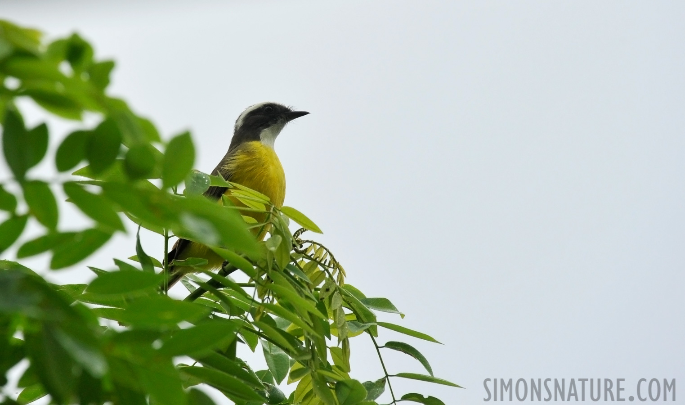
What depth would a depth sensor at the camera report for the point at <70, 347> in millimeters?
278
What depth would a depth sensor at the camera report for the bird at <243, 171> in millimeters?
610
What depth would a depth sensor at the camera report for the point at <190, 214> in millimeters?
281
What depth would a depth sensor at the camera report for the point at <92, 203> in millimeters?
284
What depth would a depth sensor at the camera report for the point at <220, 230> in millimeters?
281
How far do you reckon the point at <92, 203> is from the bird at <243, 171> in millimeters?
327
How far off is the point at <220, 230> from the point at <190, 214> in millimeters?
9
